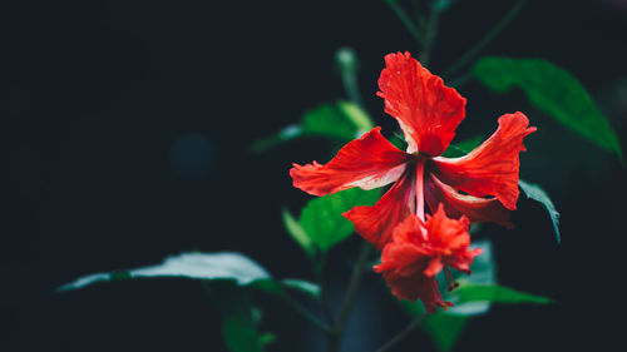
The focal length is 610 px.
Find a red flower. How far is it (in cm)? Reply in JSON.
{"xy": [423, 158], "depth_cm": 27.2}
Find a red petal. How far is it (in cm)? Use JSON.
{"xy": [354, 167], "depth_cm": 26.3}
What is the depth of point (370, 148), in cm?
25.8
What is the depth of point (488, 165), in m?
0.257
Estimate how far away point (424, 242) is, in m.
0.242
